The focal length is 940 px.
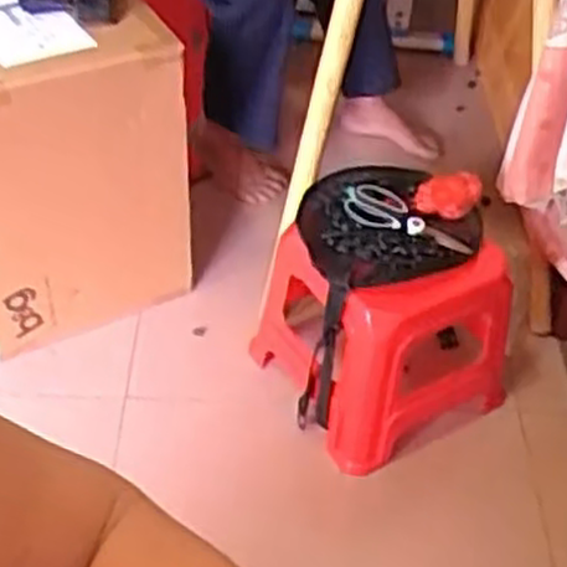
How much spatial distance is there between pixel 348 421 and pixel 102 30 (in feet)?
2.156

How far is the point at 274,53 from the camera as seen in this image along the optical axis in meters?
1.603

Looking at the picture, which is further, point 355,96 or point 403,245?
point 355,96

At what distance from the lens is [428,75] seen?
2312mm

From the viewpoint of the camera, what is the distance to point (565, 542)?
128.2cm

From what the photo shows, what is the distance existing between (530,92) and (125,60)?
56.4 centimetres

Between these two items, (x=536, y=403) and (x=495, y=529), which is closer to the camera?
(x=495, y=529)

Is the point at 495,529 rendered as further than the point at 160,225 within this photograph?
No

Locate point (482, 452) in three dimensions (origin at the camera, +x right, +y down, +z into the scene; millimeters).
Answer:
(308, 262, 1443)

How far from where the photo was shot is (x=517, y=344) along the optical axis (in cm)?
165.1

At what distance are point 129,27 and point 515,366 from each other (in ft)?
2.639

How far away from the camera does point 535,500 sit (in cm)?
135.2

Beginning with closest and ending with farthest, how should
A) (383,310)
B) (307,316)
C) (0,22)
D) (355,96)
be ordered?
(383,310), (0,22), (307,316), (355,96)

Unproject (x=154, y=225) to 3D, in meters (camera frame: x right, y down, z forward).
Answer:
(-0.214, -0.097, 1.580)

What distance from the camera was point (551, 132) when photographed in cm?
130.0

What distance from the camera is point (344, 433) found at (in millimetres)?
1378

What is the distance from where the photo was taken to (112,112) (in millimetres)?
1421

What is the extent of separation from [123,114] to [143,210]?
0.635 ft

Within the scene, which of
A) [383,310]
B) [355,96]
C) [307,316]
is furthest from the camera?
[355,96]

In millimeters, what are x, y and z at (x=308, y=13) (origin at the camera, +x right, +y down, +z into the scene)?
(64, -692, 2417)

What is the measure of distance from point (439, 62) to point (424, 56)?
1.62 inches

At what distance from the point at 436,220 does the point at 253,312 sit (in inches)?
14.81

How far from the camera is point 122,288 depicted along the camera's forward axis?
1648 millimetres
